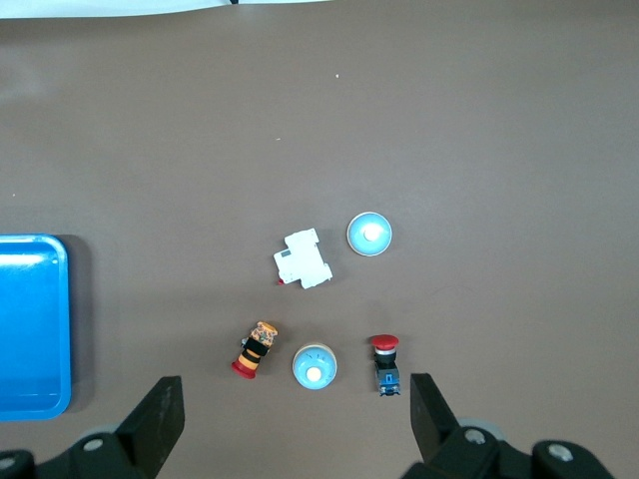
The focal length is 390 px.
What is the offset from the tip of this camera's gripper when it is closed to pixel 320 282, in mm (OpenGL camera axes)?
(10, 2, -371)

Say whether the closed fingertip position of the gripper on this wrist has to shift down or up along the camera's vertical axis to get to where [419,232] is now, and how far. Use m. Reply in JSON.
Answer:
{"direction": "up", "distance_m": 0.073}

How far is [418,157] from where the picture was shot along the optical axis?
1.861ft

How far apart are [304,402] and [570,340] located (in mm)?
404

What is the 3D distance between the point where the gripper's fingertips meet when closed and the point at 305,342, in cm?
41.6

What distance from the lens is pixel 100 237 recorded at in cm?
57.2

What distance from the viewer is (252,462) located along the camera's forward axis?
56.9cm

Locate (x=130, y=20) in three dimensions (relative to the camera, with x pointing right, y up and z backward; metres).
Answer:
(-0.287, 0.331, -0.573)

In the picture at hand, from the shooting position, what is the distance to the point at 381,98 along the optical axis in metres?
0.568

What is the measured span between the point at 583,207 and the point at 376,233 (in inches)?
12.41

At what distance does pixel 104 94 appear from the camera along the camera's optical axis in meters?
0.573

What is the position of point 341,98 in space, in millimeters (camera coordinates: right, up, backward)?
(30, 211, -569)

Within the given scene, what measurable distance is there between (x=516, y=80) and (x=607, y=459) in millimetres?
574

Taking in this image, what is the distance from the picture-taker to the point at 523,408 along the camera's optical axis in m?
0.565

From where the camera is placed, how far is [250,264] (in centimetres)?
57.0

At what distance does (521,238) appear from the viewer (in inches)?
22.25

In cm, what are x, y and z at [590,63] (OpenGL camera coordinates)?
(39.6, 26.2, -56.4)

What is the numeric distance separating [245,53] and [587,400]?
72.1cm

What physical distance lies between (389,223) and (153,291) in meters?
0.364

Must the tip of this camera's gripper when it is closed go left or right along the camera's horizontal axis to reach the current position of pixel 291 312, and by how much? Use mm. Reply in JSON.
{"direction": "left", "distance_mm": 34}

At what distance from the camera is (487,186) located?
1.857 feet

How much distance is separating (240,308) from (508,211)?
0.421 metres
